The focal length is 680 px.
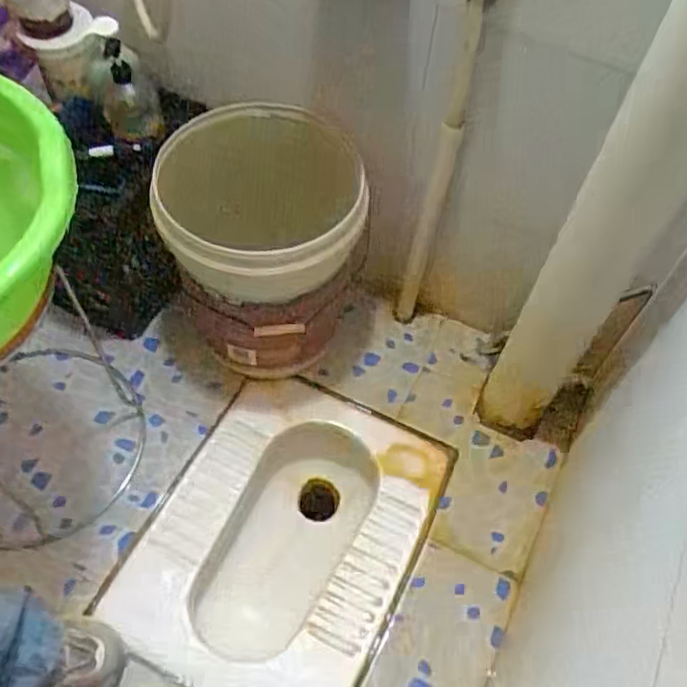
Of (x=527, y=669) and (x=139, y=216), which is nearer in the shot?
(x=527, y=669)

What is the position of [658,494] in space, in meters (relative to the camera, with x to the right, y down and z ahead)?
(0.474, 0.228, 1.010)

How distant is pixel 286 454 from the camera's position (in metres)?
1.275

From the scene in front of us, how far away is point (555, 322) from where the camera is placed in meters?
1.126

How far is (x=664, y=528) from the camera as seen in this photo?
100.8cm

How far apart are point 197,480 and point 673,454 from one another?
75.4 cm

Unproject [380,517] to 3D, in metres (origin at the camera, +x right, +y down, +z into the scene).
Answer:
(0.062, 0.292, 1.130)

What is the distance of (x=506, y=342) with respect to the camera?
1178 millimetres

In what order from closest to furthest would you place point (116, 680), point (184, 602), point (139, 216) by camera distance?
point (116, 680) < point (184, 602) < point (139, 216)

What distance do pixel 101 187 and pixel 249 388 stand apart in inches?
17.14

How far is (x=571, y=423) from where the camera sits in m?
1.124

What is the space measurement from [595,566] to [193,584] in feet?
2.039

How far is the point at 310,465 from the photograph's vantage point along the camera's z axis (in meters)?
1.278

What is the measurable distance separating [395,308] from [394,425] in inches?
8.56

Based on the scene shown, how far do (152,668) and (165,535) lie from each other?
193mm

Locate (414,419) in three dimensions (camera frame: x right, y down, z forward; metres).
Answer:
(0.129, 0.138, 1.228)

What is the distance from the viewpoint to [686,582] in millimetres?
966

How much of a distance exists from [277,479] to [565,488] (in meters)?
0.522

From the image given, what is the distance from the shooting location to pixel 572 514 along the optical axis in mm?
1090

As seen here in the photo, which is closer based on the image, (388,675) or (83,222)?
(388,675)

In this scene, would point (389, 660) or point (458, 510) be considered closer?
point (389, 660)

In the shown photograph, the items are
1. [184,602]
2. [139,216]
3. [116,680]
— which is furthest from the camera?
[139,216]

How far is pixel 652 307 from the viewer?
3.279 feet
